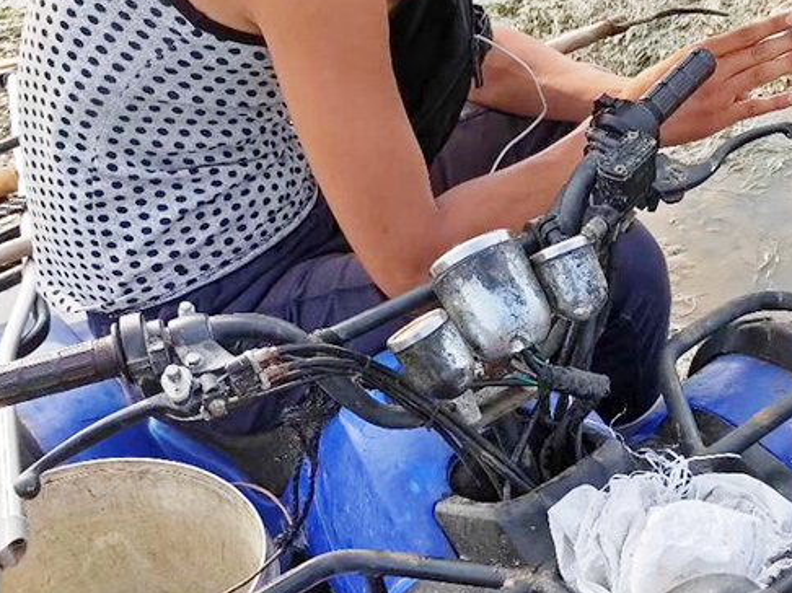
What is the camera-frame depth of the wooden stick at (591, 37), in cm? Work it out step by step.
Edges: (554, 49), (627, 20)
Physical span across the line of sight ≈ 17.2 cm
Apparent span = √((627 - 554)² + (49 - 20)²) = 79 px
Focal length ≈ 1360 px
Depth = focal length × physical span / apparent span = 1360 × 17.2 / 79 = 296.1 cm
